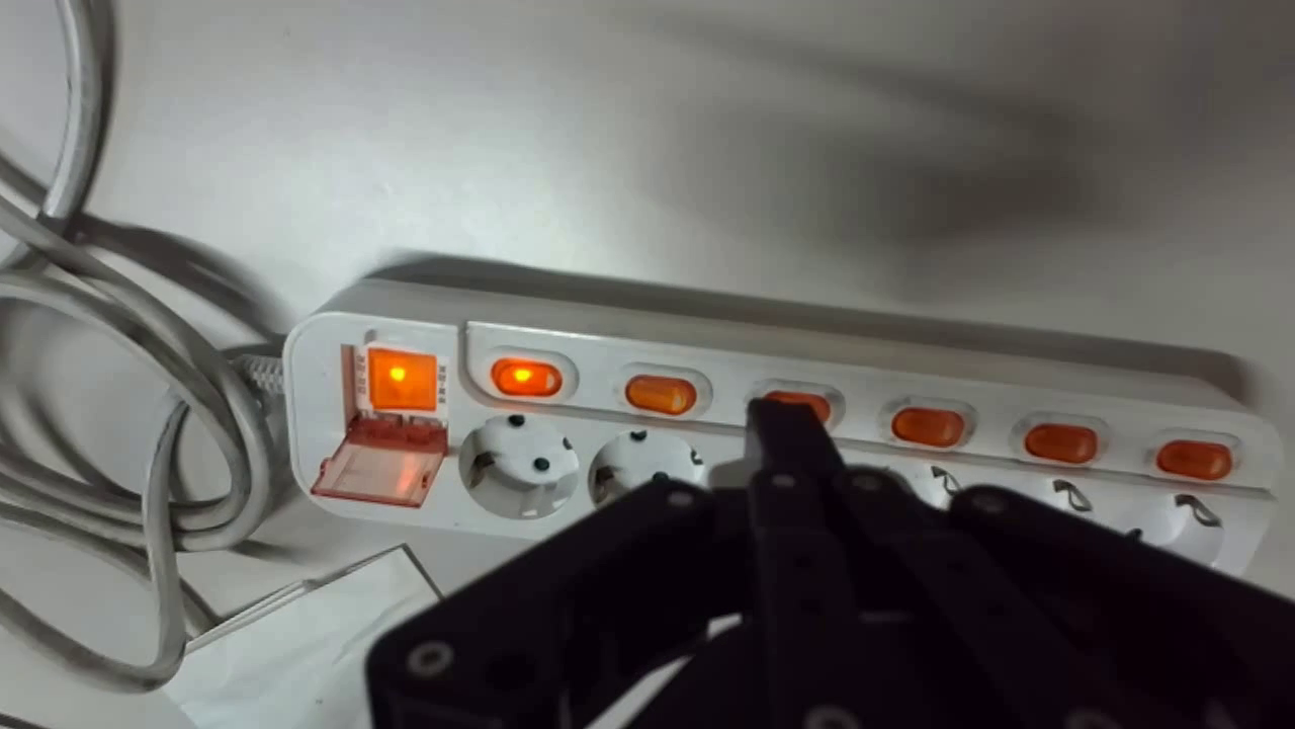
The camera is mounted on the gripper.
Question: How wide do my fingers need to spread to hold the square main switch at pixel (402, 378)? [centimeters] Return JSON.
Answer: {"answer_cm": 2.2}

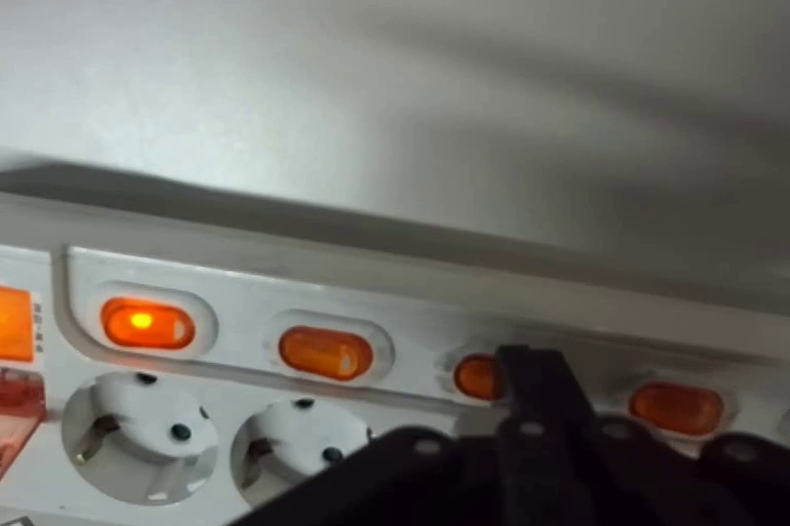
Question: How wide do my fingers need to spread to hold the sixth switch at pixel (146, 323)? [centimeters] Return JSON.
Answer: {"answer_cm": 1.3}

